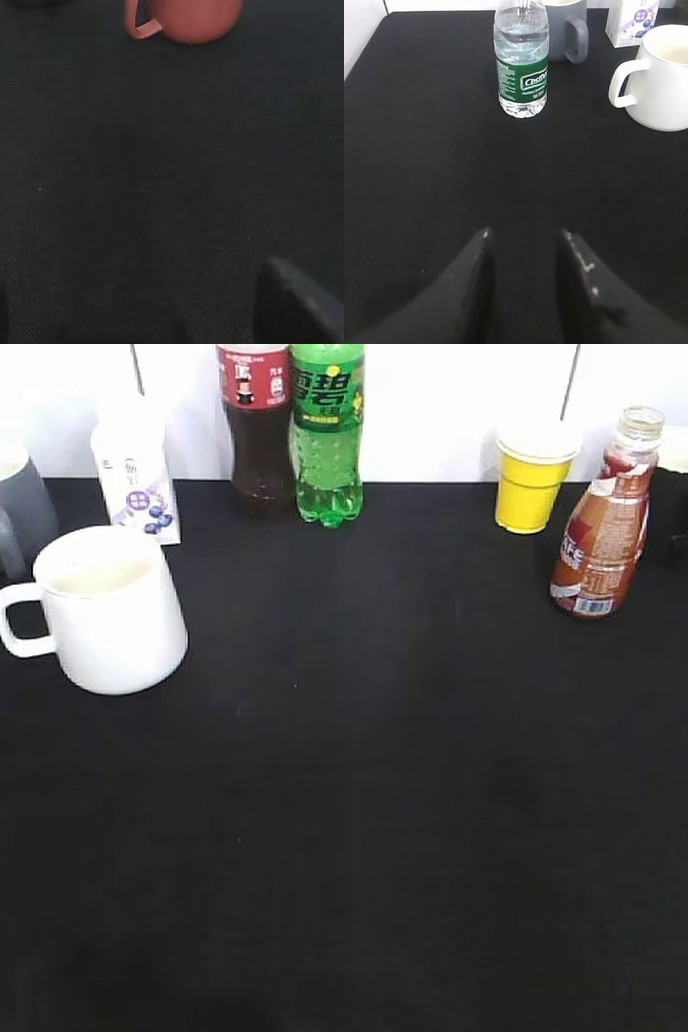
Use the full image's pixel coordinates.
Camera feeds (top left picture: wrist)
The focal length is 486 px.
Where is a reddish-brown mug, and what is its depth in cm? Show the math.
Pixel: (186, 4)
Edges: (125, 11), (239, 11)
Span in the image = 239 − 125 = 114 px
True span ≈ 9.1 cm
Distance from the camera = focal length × true span / span in the image = 486 × 9.1 / 114 = 38.8 cm
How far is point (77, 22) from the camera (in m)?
0.443
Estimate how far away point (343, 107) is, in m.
0.359
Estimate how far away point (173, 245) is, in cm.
29.2
